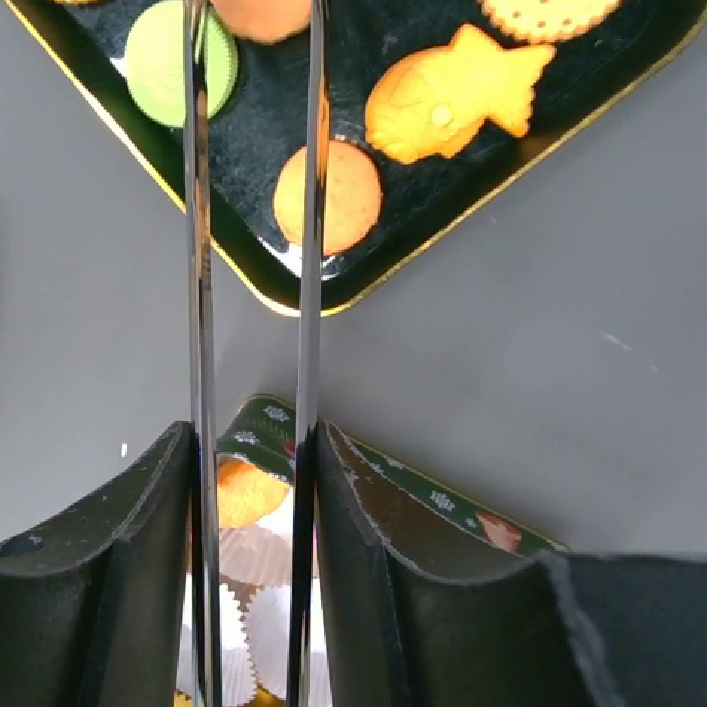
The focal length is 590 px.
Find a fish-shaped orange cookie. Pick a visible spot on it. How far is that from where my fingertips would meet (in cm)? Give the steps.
Where the fingertips would meet: pixel (254, 434), depth: about 14.9 cm
Fish-shaped orange cookie: pixel (457, 94), depth: about 19.5 cm
Forward = object depth - fingertip depth = 19.5 - 14.9 = 4.6 cm
Right of the fingertips: about 6.7 cm
Down from the fingertips: about -10.8 cm
Distance = sqrt(forward^2 + right^2 + down^2) = sqrt(4.6^2 + 6.7^2 + (-10.8)^2) = 13.5 cm
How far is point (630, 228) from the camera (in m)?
0.21
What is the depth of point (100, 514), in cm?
8.7
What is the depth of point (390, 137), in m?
0.20
